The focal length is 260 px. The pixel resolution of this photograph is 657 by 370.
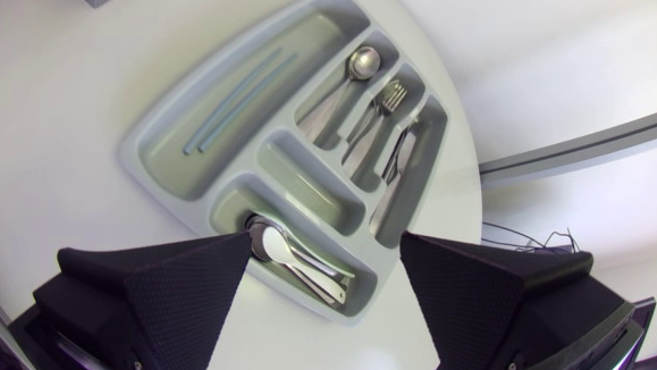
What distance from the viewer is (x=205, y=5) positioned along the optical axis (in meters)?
0.24

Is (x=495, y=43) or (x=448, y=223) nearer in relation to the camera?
(x=448, y=223)

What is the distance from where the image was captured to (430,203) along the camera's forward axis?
0.41 metres

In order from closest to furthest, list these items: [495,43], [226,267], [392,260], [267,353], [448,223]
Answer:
[226,267] < [267,353] < [392,260] < [448,223] < [495,43]

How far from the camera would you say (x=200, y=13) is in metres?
0.23

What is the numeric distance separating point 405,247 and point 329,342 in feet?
0.71

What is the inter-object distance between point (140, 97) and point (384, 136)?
29.8 cm

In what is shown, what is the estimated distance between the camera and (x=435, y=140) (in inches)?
14.47

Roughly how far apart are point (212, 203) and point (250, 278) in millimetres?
87

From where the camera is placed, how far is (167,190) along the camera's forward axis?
18.1cm

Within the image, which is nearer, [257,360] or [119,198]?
[119,198]

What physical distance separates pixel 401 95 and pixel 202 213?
33.0 cm

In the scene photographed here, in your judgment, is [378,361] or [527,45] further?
[527,45]

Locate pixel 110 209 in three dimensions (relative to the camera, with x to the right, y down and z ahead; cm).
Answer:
(-18.9, 2.4, 16.4)

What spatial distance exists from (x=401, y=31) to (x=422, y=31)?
154 mm

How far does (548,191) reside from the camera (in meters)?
0.73

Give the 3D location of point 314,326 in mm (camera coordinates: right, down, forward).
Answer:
(-15, 157, 256)

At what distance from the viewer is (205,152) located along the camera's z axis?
0.22m

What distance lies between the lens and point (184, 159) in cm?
21.0

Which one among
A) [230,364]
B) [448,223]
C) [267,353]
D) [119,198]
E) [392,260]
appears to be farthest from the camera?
[448,223]

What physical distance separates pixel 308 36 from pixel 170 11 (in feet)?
0.62

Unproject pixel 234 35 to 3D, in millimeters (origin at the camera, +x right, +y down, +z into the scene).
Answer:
(-113, -177, 257)

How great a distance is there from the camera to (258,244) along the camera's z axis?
0.23 m
